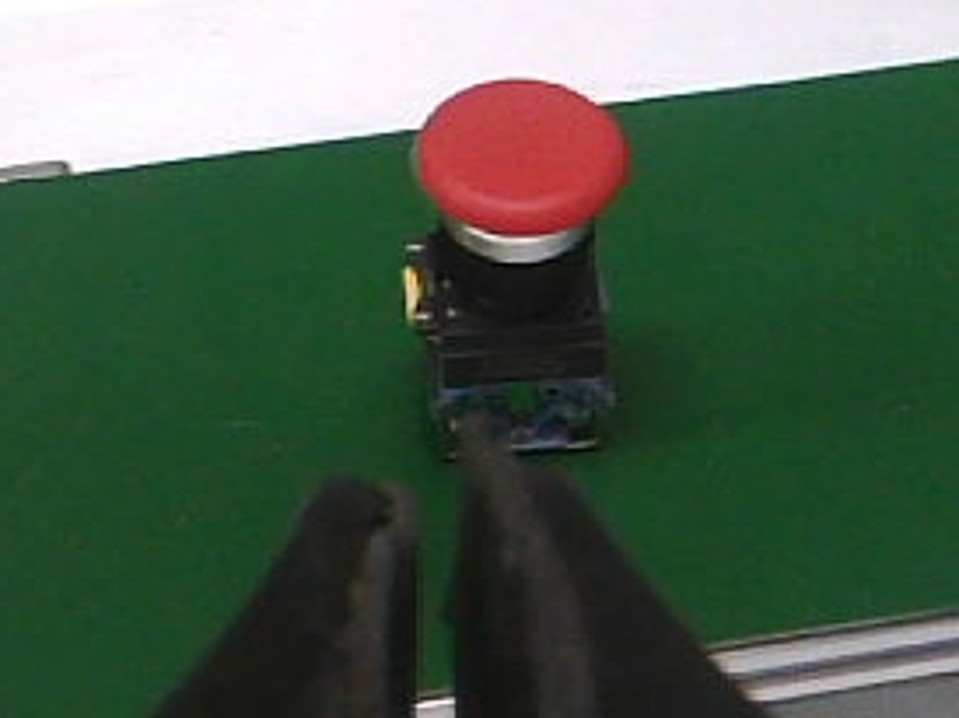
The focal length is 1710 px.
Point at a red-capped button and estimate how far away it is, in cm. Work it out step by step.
Position in the image: (523, 155)
Endpoints: (418, 159), (628, 159)
Size in pixels = 628 − 418 = 210 px
Real size ≈ 3.9 cm
Distance = focal length × real size ÷ size in pixels = 1710 × 3.9 ÷ 210 = 31.8 cm
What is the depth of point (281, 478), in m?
0.349
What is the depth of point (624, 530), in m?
0.338
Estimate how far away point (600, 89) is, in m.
0.530
